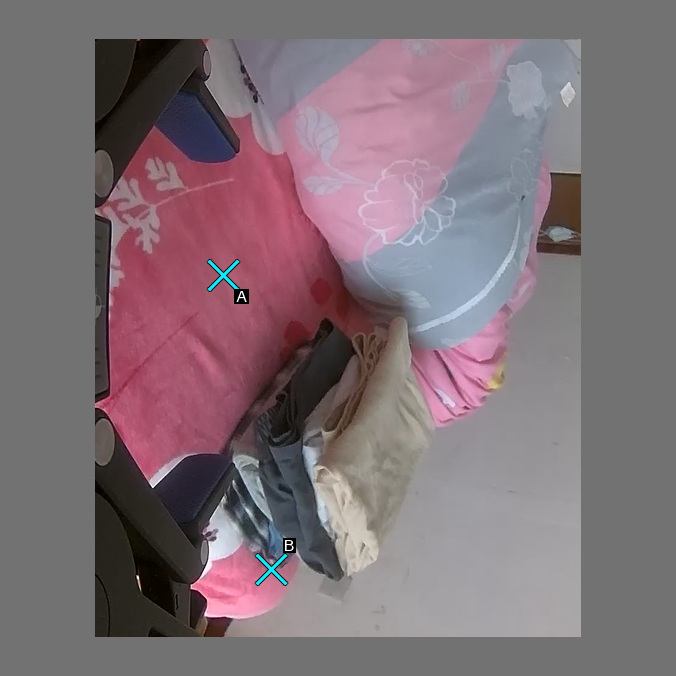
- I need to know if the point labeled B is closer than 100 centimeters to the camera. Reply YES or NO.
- YES
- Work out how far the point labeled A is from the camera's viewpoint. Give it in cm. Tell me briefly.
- I'd estimate 51.7 centimeters.
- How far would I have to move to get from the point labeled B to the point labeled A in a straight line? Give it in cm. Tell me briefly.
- About 43.3 centimeters, straight-line.
